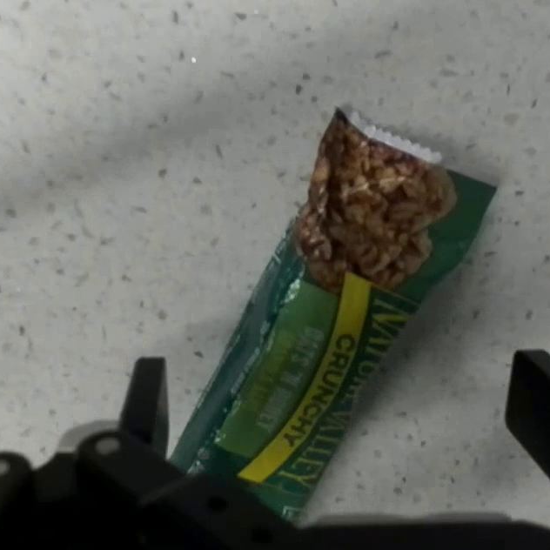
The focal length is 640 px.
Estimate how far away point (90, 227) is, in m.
0.178
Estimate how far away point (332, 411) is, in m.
0.174
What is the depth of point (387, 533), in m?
0.092
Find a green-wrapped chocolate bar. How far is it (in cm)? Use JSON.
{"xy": [384, 229], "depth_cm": 16.9}
